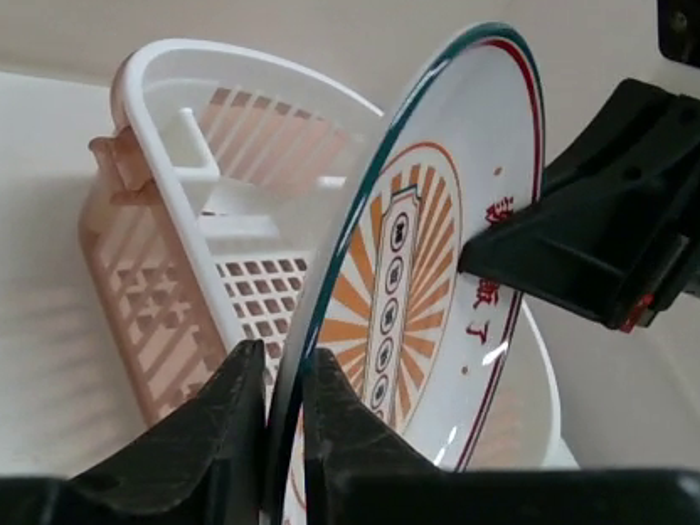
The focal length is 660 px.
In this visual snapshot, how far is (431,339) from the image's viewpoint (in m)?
0.251

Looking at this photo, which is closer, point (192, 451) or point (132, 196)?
point (192, 451)

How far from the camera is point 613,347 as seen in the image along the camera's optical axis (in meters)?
0.822

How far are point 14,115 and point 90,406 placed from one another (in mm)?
277

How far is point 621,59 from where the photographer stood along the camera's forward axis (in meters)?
0.801

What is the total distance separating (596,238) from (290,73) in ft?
1.182

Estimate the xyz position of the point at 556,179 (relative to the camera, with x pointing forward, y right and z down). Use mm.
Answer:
(286, 87, -35)

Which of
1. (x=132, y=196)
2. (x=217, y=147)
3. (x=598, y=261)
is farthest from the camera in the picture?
(x=217, y=147)

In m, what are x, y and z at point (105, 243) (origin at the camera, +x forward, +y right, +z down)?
(0.484, -0.184, -0.014)

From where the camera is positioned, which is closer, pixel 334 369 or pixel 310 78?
pixel 334 369

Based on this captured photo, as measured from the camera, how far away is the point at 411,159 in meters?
0.195

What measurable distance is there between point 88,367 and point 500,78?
374mm

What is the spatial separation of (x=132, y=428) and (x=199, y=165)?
20.5 cm

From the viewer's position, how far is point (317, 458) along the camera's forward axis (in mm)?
82

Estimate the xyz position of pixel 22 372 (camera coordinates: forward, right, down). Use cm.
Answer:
(43.5, -22.5, 7.6)

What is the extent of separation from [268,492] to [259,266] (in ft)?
1.667

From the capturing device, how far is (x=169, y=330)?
0.418 m

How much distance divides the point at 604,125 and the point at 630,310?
8.2cm

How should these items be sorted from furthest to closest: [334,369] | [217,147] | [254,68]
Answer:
[217,147] > [254,68] > [334,369]

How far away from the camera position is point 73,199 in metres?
0.548

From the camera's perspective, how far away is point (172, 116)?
1.723 ft

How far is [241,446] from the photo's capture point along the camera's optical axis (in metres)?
0.102

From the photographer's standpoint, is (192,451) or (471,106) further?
(471,106)
